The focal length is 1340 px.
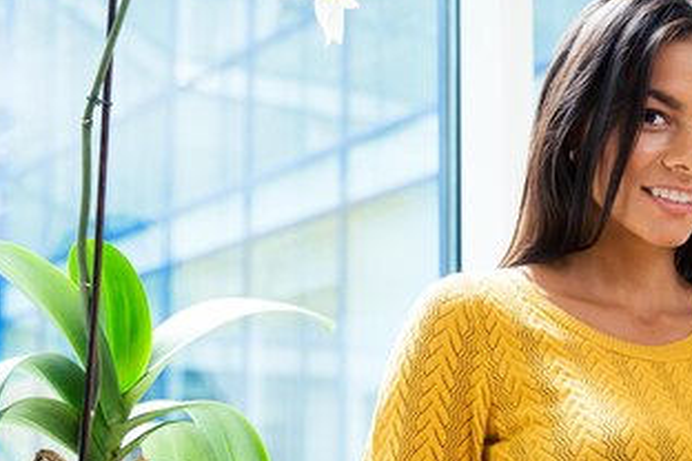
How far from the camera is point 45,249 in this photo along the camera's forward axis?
1.68 metres

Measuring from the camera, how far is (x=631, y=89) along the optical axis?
1.33m

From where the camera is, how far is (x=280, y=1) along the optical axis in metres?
1.93

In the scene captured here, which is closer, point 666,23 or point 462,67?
point 666,23

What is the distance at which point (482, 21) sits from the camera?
2016 mm

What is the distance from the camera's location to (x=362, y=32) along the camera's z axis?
1.99 meters

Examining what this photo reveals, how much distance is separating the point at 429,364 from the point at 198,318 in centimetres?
28

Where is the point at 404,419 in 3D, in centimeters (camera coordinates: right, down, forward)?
(5, 18, 124)

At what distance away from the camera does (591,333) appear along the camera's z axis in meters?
1.33

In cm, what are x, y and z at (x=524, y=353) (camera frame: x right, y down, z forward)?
(17, 12, 129)

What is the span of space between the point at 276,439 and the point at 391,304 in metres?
0.27

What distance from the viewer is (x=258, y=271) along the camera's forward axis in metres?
1.85

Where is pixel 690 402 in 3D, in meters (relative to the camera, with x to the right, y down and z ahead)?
(0.34, 0.17, 1.31)

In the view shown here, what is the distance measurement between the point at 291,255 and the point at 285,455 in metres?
0.27

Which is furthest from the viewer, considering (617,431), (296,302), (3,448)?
(296,302)

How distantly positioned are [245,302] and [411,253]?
1.89 feet

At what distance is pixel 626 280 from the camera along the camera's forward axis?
4.66 feet

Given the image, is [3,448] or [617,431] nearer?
[617,431]

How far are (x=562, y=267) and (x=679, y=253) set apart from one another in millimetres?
178

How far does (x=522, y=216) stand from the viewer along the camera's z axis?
1432mm

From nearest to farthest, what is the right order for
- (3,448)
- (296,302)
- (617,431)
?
1. (617,431)
2. (3,448)
3. (296,302)

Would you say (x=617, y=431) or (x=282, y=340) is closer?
(x=617, y=431)

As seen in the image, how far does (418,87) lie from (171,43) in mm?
392
